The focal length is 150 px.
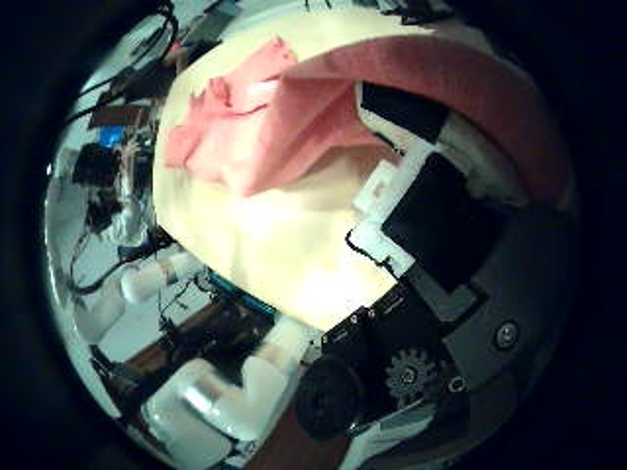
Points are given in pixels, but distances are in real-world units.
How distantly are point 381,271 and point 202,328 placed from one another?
49.8cm

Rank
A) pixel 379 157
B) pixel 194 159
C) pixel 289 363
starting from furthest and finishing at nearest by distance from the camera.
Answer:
pixel 194 159 → pixel 289 363 → pixel 379 157

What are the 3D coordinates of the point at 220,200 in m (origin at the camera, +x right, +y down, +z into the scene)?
(-0.208, -0.071, 0.314)

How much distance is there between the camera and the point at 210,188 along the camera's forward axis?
0.319m

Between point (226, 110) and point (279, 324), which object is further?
point (279, 324)

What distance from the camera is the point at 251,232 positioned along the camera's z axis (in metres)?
0.299

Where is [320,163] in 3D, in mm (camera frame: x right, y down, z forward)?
(19, -105, 217)

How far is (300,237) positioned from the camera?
0.260 meters

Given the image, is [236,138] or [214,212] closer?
[236,138]

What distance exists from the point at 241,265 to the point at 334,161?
0.304 metres

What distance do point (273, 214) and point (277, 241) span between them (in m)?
0.053

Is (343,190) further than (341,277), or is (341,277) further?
(341,277)

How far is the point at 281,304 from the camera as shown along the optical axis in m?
0.322

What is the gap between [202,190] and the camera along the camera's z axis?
33.3cm

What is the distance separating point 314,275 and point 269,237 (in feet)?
0.371

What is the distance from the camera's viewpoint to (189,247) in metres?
0.434

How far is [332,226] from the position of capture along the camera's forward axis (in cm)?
23.4

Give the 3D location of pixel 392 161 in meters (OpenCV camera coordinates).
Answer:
(0.119, -0.098, 0.178)

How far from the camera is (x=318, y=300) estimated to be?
28.0cm

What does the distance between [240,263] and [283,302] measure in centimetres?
14.1

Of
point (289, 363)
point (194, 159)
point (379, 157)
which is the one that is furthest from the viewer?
point (194, 159)

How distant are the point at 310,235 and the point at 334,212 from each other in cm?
5.8

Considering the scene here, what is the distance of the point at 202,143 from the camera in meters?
0.262
